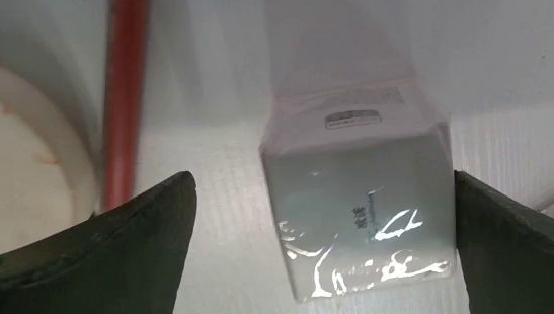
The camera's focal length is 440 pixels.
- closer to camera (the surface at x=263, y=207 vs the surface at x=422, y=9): the surface at x=422, y=9
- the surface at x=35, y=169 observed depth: 15.7 centimetres
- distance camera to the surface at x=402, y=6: 14.7 centimetres
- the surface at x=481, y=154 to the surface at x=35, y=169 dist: 16.4 centimetres
